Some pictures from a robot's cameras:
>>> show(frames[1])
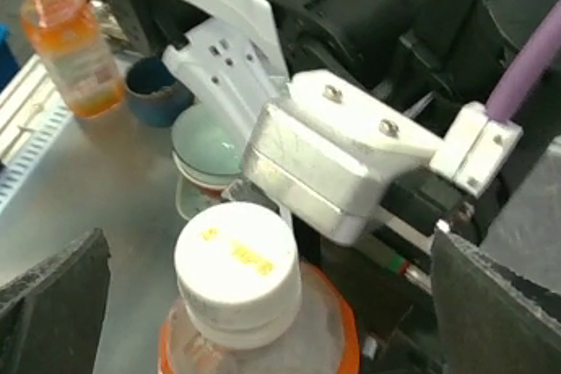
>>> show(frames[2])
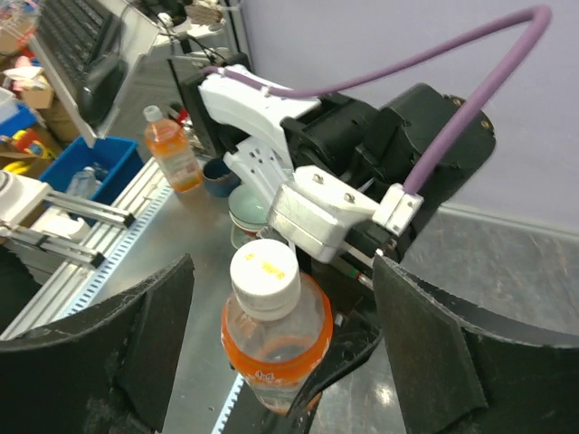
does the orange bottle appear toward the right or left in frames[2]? left
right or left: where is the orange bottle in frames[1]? left
